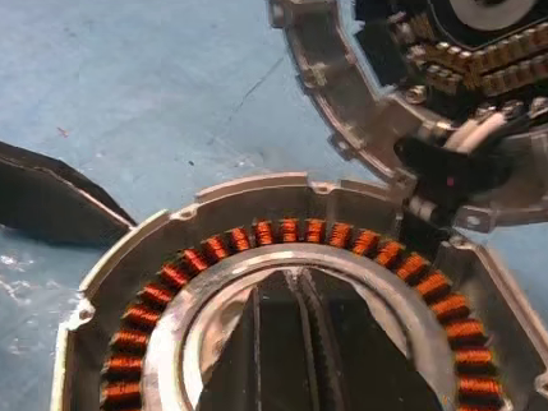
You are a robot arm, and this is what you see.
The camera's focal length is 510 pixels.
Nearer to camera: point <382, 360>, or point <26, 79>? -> point <382, 360>
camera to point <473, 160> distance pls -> 10.1 centimeters
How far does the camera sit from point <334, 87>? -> 11.6 centimeters
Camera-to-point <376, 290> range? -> 10.8 centimeters
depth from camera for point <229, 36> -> 23.9 centimeters
